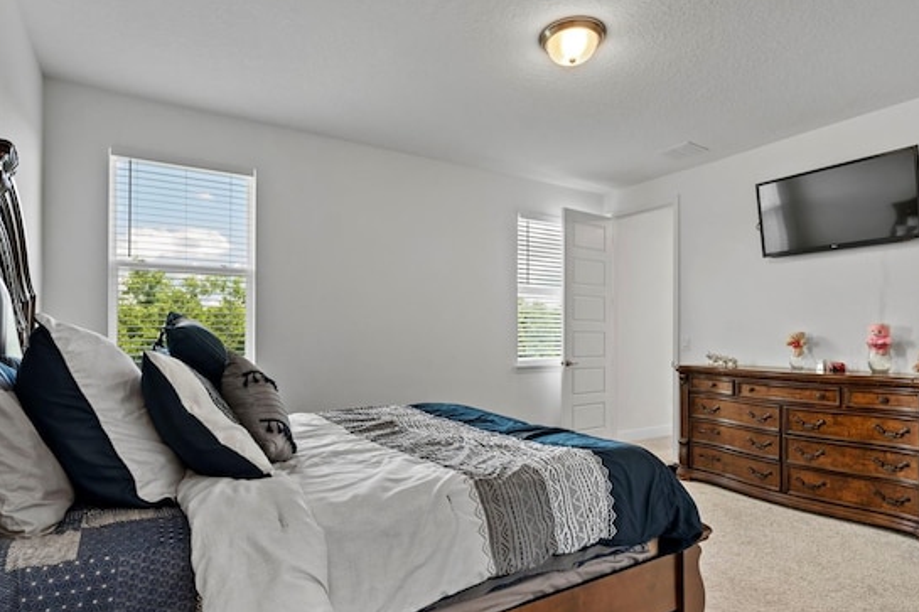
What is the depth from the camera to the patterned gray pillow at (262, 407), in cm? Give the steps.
Opposite edges: (227, 361), (295, 453)
True size parallel to the image plane ≈ 38.7 cm
Size in pixels = √((295 − 227)² + (453 − 361)²) = 114 px
Focal length ≈ 520 px
Depth = focal length × true size / size in pixels = 520 × 38.7 / 114 = 176.5 cm
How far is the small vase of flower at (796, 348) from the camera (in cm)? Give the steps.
Opposite edges: (798, 331), (798, 369)
True size parallel to the image plane ≈ 28.0 cm
Size in pixels = 369 − 331 = 38 px
Depth = focal length × true size / size in pixels = 520 × 28.0 / 38 = 383.2 cm
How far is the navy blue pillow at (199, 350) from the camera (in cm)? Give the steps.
Opposite edges: (165, 324), (226, 368)
True size parallel to the image plane ≈ 27.1 cm
Size in pixels = √((226 − 165)² + (368 − 324)²) = 75 px
Depth = focal length × true size / size in pixels = 520 × 27.1 / 75 = 187.9 cm
